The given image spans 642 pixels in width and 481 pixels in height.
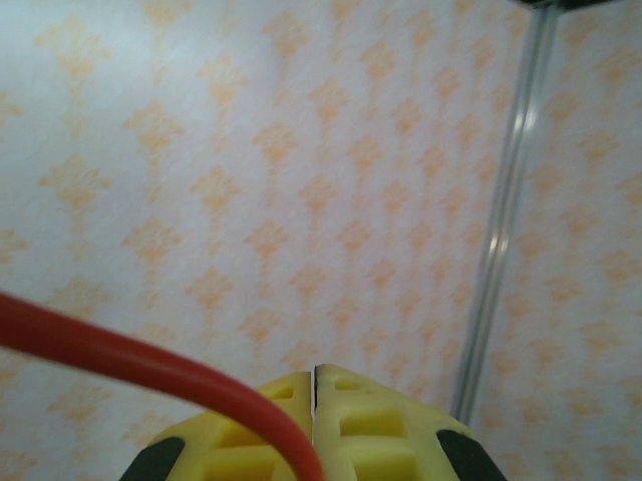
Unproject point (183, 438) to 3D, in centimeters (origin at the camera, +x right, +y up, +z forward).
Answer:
(-2.1, -3.1, 6.2)

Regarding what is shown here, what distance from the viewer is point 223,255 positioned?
0.489 metres

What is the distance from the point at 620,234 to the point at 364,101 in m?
0.456

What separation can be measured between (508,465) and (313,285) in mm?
585

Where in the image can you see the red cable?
(150, 359)

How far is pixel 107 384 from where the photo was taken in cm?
45.0

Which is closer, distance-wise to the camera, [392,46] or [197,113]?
[197,113]

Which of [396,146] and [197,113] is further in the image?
[396,146]

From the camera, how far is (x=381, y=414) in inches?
2.80

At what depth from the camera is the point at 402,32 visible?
551 mm

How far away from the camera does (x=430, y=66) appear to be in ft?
1.946

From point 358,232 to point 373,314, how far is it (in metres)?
0.150

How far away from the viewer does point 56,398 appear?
0.423 metres

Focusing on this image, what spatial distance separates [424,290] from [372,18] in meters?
0.447

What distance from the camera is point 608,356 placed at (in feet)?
2.080

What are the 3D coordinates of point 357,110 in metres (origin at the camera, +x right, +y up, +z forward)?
(0.057, 0.181, 0.544)

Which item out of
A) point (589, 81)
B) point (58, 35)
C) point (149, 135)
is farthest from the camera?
point (589, 81)

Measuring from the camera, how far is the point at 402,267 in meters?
0.667
